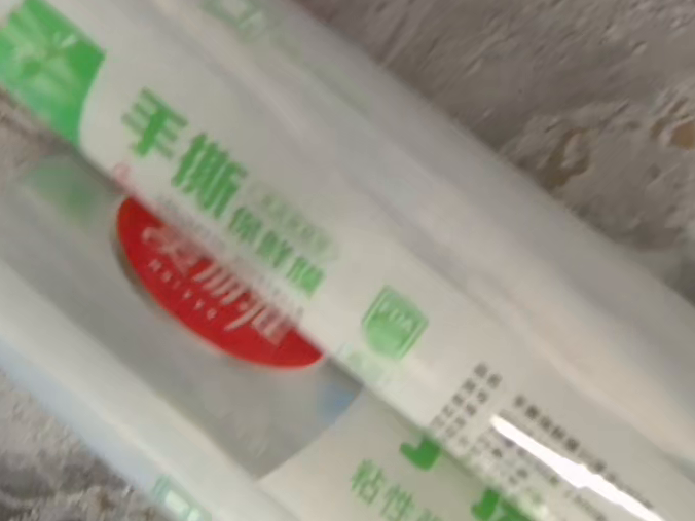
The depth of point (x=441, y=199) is 5.0 inches.
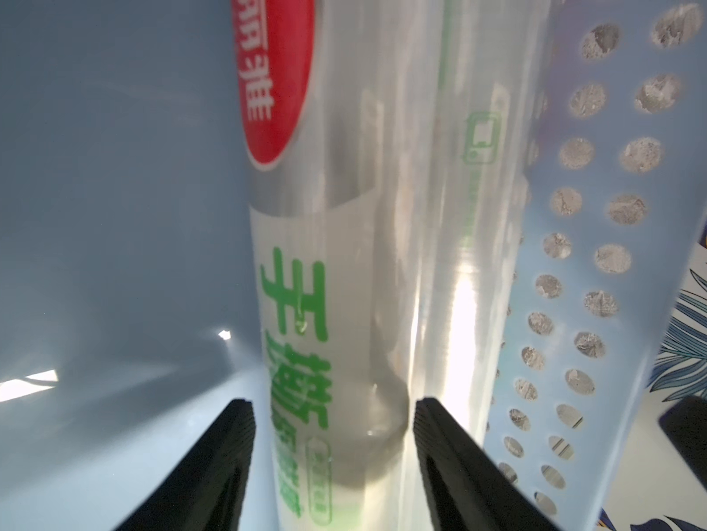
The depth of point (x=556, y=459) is 5.1 inches.
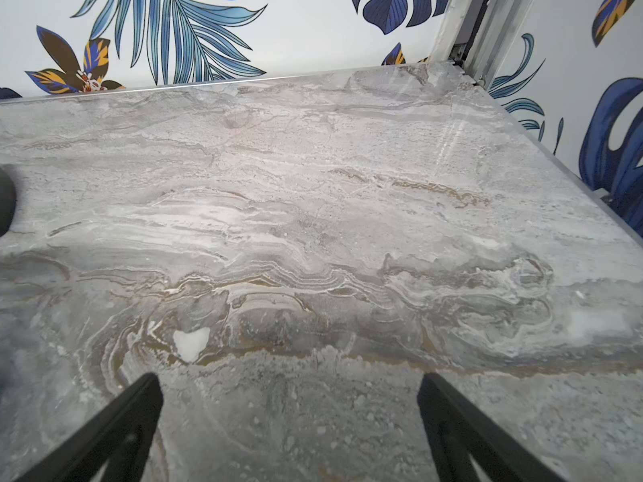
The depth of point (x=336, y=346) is 6.1 inches.
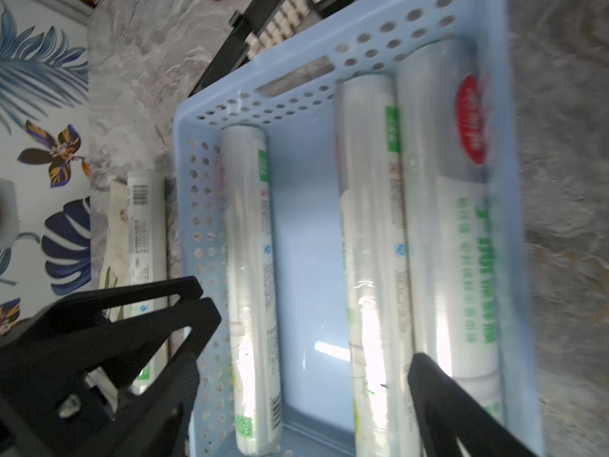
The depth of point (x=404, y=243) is 6.8 inches.
